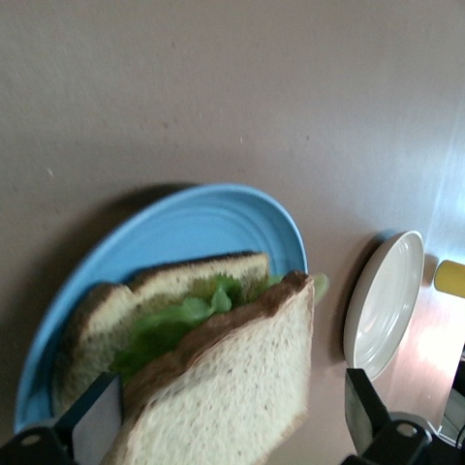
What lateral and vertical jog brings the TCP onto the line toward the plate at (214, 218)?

Left: 1.7 centimeters, up: 6.8 centimeters

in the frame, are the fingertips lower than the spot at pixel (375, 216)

Yes

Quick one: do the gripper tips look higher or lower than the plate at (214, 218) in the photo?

Lower

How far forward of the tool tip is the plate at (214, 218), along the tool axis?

6.6 centimeters

